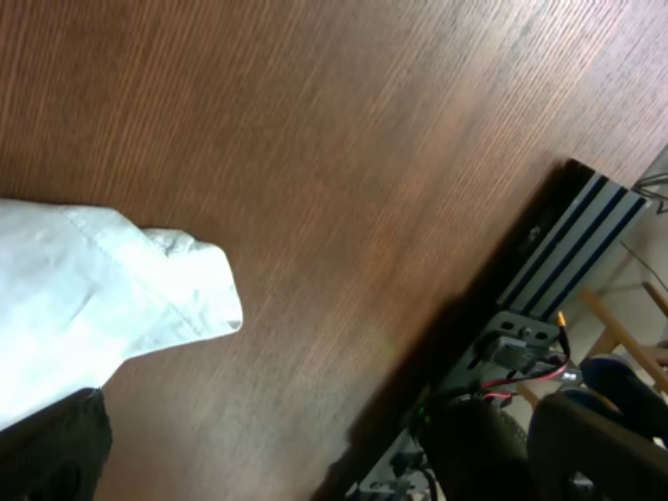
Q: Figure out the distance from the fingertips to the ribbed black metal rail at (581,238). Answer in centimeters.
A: 26.2
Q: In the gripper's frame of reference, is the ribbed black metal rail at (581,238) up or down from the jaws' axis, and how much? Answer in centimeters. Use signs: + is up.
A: -4.3
